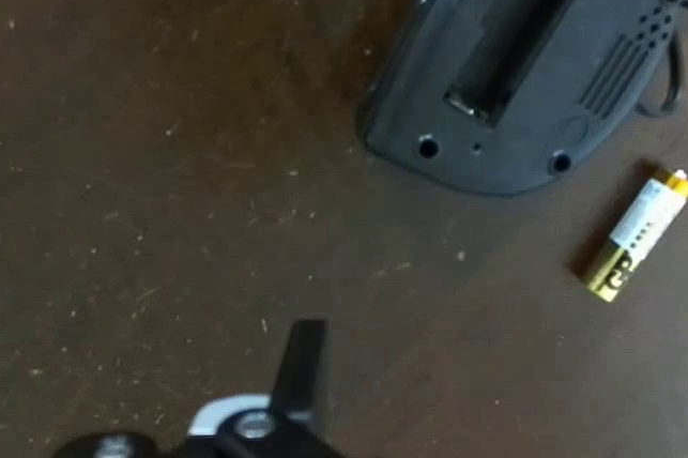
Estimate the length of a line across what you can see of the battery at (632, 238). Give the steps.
True span ≈ 5.0 cm
Opposite edges: (595, 293), (680, 170)
Span in the image = √((680 - 595)² + (293 - 170)²) = 150 px
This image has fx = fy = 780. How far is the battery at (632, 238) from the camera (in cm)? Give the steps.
Depth = focal length × true span / span in the image = 780 × 5.0 / 150 = 26.0 cm
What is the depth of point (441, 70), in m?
0.204
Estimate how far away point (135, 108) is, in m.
0.234
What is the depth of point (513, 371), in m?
0.288
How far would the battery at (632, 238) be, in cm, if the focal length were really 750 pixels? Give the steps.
Depth = focal length × true span / span in the image = 750 × 5.0 / 150 = 25.0 cm
